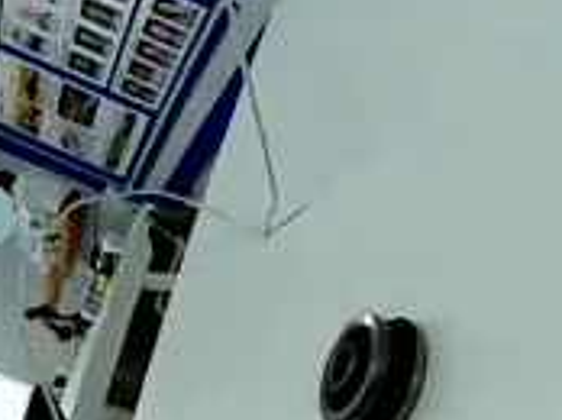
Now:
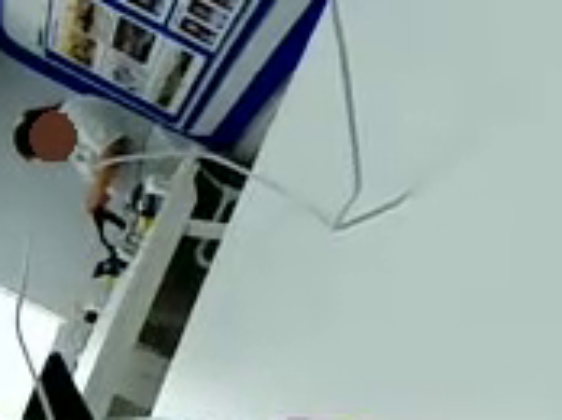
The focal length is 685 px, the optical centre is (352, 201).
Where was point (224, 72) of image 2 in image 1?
[167, 130]
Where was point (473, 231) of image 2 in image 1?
[354, 211]
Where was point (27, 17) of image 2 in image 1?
out of view
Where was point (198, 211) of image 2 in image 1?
[154, 264]
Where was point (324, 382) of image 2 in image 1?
[262, 348]
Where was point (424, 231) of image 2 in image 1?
[325, 220]
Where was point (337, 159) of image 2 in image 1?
[266, 185]
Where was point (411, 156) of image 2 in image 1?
[317, 170]
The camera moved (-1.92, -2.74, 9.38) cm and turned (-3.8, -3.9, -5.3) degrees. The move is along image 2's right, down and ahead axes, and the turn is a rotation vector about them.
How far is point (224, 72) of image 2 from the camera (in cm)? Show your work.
Match in image 1: (167, 130)
Lens distortion: small
With the camera's turn undone = (167, 130) rotated by (3.8, 3.9, 5.3) degrees = (224, 71)
Parallax in y = 71 - 72 = -1 px, too small to triangulate
Estimated depth ~ 362.1 cm
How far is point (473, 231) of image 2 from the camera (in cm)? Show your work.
Match in image 1: (354, 211)
Lens distortion: small
With the camera's turn undone = (354, 211) rotated by (3.8, 3.9, 5.3) degrees = (402, 168)
Parallax in x = 402 - 473 = -71 px
Pixels from centre = 402 - 352 = 50 px
Depth = (focal length * move right - pixels from centre * move ahead) / parallax = (685 * (-1.92) - 50 * 9.38) / (-71) = (-1315.2 - 469) / (-71) = -1784.2 / (-71) = 25.1 cm
